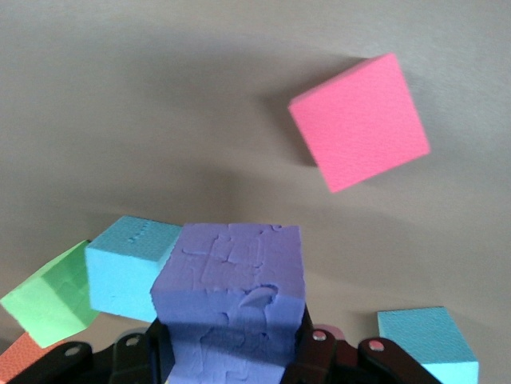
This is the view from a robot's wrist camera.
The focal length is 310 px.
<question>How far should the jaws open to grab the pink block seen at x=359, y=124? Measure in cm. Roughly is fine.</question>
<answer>Probably around 6 cm.</answer>
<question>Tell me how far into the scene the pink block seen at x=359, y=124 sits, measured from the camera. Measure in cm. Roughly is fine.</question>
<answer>It's 17 cm away.</answer>
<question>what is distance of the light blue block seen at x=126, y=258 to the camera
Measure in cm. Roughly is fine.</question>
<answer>Its depth is about 23 cm.</answer>
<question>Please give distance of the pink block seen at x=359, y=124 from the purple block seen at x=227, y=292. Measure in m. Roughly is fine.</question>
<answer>The distance is about 0.12 m.</answer>
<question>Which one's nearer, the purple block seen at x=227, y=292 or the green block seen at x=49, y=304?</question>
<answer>The purple block is closer.</answer>
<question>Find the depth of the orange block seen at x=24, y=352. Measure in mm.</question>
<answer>The depth is 342 mm.</answer>
